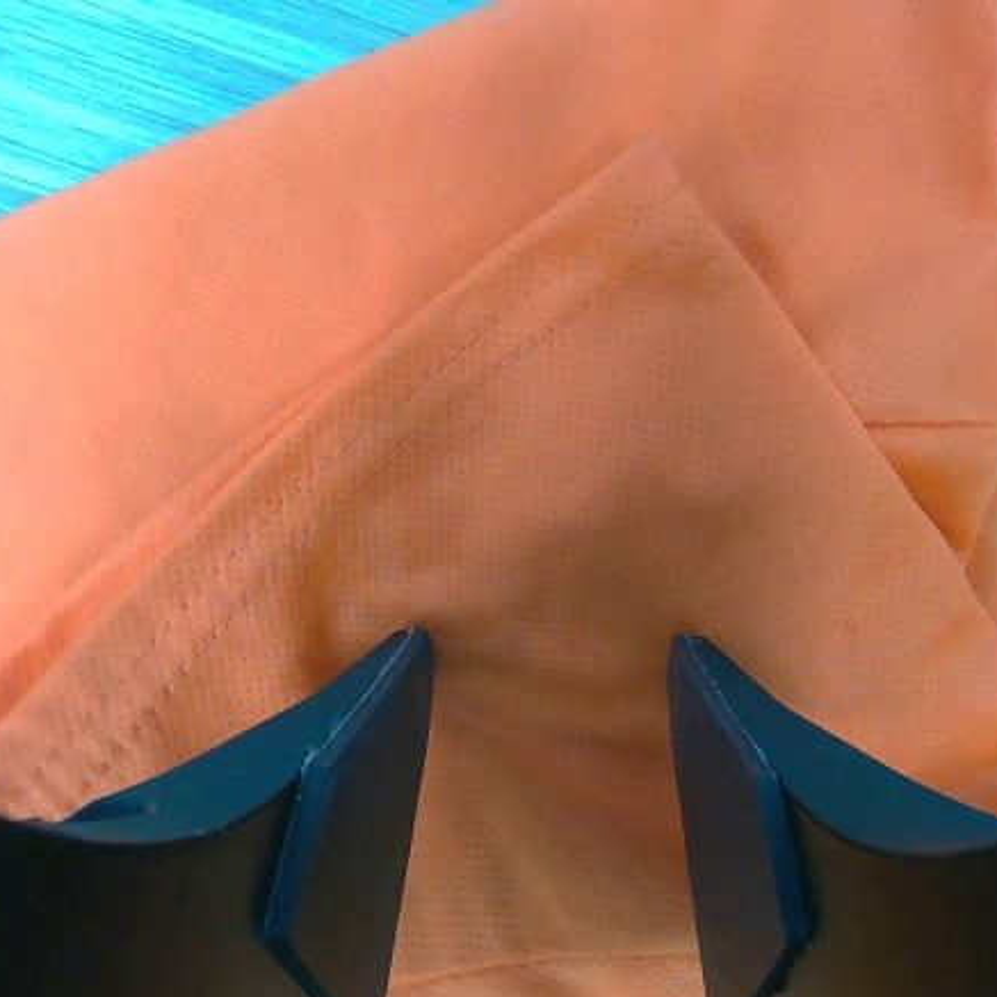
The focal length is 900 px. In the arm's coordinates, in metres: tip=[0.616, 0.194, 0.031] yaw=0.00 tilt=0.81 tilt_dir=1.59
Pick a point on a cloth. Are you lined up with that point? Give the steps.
Cloth: at (580, 331)
Spot straight below the gripper: (543, 652)
Gap right in the image ≈ 0.006 m
Gap up in the image ≈ 0.052 m
Image right, in the arm's axes = (cos(yaw), sin(yaw)) = (cos(0.00), sin(0.00)) = (1.000, 0.000)
Image up, in the arm's axes = (-sin(yaw), cos(yaw)) = (0.000, 1.000)
Move = gap right · image right + gap up · image up = 0.006 · (1.000, 0.000) + 0.052 · (0.000, 1.000) = (0.006, 0.052) m
Target = tip + move = (0.616, 0.194) + (0.006, 0.052) = (0.622, 0.246) m
Length of the move = √(0.006² + 0.052²) = 0.052 m
Lined up (within 0.02 m)? 0.052 ≥ 0.02, so no
